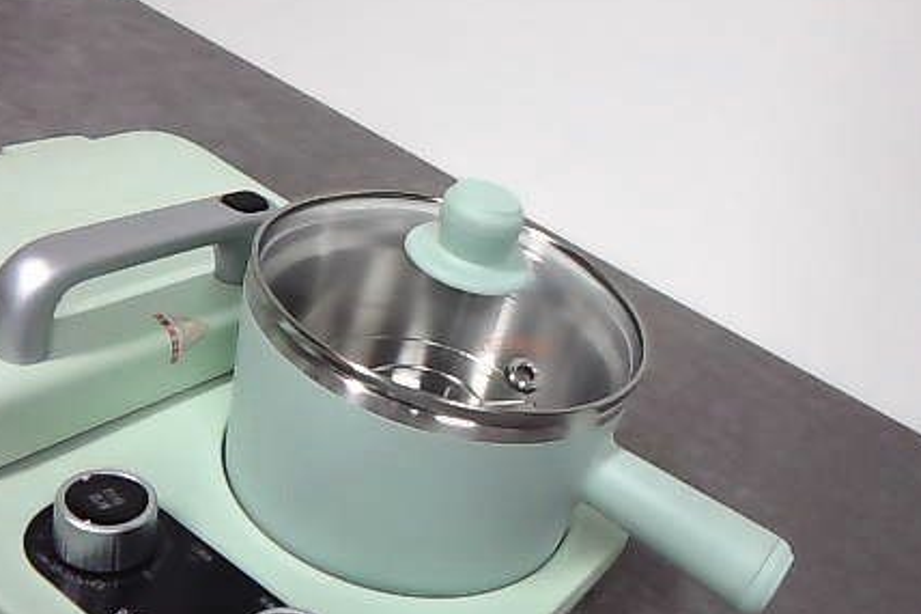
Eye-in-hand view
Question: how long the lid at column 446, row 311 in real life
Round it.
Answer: 16 cm

